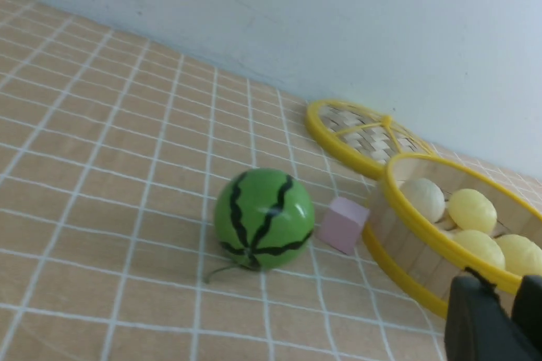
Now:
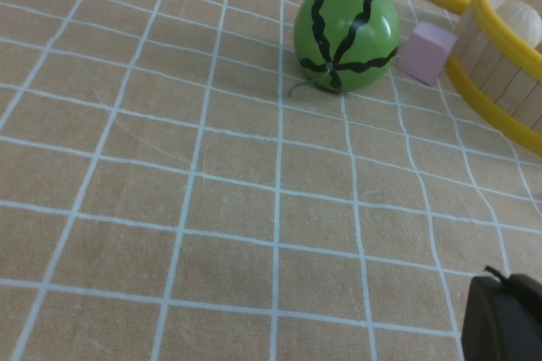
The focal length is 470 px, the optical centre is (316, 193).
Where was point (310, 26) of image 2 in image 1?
[228, 214]
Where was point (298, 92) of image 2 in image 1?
[218, 273]
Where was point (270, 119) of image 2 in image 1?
[187, 306]
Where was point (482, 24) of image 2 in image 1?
[390, 201]
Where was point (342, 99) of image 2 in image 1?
[262, 276]
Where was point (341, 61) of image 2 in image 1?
[258, 246]
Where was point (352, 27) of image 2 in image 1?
[268, 215]
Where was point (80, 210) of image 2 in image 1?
out of view
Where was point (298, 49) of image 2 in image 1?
[219, 233]
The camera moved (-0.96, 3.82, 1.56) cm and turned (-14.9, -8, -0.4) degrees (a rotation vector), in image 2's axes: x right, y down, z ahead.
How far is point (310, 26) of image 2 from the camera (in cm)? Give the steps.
In image 1: (228, 214)
Lens distortion: small
Corrected for the turn = (228, 214) rotated by (14.9, 8, 0.4) degrees = (294, 90)
Shift in y = 90 − 26 = 64 px
Pixels from centre = 90 − 193 = -103 px
Depth = (focal length × move down − pixels from centre × move ahead) / shift = (470 × 3.82 − (-103) × 1.56) / 64 = (1795.4 − (-160.68)) / 64 = 1956.08 / 64 = 30.6 cm
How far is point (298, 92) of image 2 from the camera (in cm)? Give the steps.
In image 1: (218, 273)
Lens distortion: small
Corrected for the turn = (218, 273) rotated by (14.9, 8, 0.4) degrees = (286, 149)
Shift in y = 149 − 92 = 57 px
Pixels from centre = 149 − 193 = -44 px
Depth = (focal length × move down − pixels from centre × move ahead) / shift = (470 × 3.82 − (-44) × 1.56) / 57 = (1795.4 − (-68.64)) / 57 = 1864.04 / 57 = 32.7 cm
